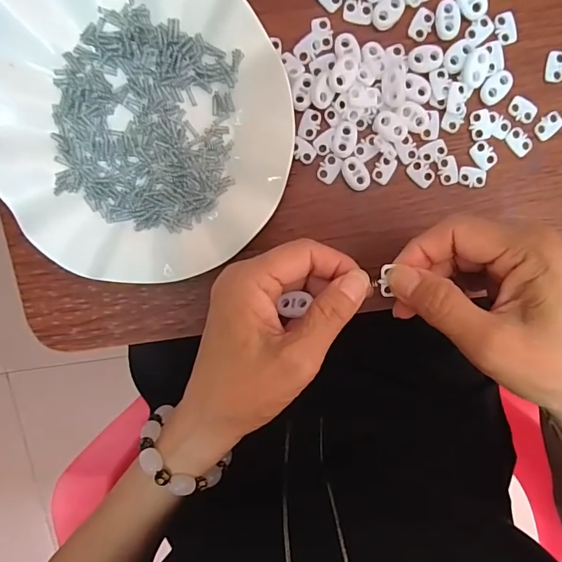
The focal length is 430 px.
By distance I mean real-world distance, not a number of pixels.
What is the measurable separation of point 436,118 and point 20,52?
10.23 inches

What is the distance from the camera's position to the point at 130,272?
28.7cm

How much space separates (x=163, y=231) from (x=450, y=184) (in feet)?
0.642

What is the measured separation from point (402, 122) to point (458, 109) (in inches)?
1.57

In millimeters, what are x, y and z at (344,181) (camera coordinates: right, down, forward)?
(45, -66, 300)

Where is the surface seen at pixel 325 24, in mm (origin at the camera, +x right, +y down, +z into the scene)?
(30, -162, 293)

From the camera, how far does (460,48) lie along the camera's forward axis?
28.5 cm

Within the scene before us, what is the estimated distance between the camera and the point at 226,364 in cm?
20.9

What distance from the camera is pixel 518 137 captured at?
29.0 centimetres

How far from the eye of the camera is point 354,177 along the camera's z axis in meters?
0.295

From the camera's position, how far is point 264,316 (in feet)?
0.718

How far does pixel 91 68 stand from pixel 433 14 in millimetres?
219

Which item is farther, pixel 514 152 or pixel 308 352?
pixel 514 152

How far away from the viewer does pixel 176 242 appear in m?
0.292

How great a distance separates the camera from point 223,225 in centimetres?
28.9

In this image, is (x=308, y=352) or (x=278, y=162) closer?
(x=308, y=352)

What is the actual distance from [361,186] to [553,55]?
15.1 cm

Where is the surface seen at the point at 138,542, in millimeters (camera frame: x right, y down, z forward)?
(-82, 151, 245)

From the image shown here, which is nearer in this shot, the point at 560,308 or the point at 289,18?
the point at 560,308

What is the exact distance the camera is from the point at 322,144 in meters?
0.297
